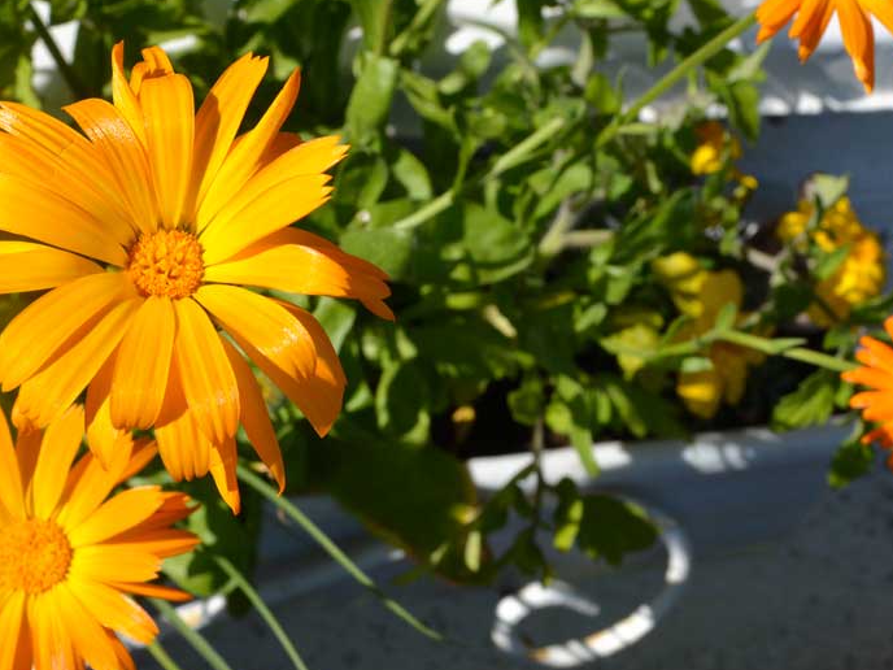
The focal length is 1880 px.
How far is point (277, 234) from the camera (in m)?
0.326
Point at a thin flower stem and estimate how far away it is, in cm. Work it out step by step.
Position in the image: (331, 549)
Edge pixels: (238, 465), (439, 642)
Span in pixels = √((439 − 238)² + (642 − 465)²) = 268 px
Actual span ≈ 5.7 cm
Distance = focal length × actual span ÷ span in pixels = 1880 × 5.7 ÷ 268 = 40.0 cm
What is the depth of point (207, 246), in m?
0.336
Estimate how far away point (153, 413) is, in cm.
31.4
